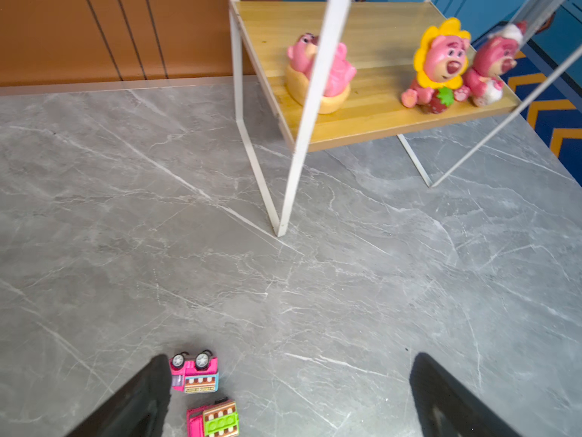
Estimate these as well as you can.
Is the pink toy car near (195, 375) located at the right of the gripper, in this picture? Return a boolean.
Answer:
false
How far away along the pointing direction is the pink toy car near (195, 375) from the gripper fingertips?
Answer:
~9.7 cm
